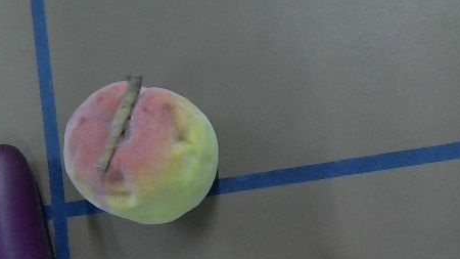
### The peach seen at 158,172 less wide than 0.05 m? Answer yes or no.
No.

### What depth does the camera see the peach seen at 158,172 at? No need to be exact. Reply in plain English.
Looks like 0.24 m.

